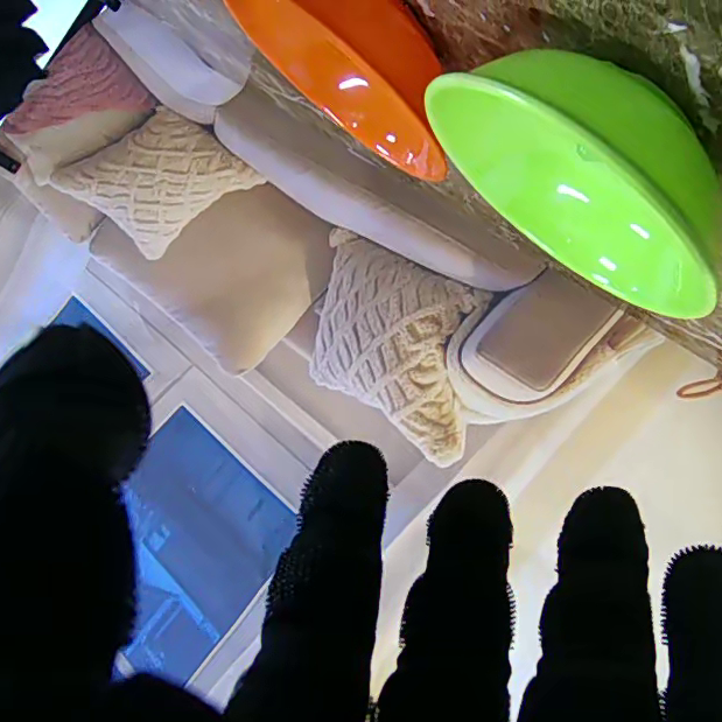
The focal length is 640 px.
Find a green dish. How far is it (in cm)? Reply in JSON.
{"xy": [546, 114], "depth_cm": 20.7}
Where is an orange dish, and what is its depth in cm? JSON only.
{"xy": [349, 48], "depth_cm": 28.6}
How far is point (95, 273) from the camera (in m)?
0.785
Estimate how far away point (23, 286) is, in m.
0.829
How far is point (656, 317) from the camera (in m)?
0.509
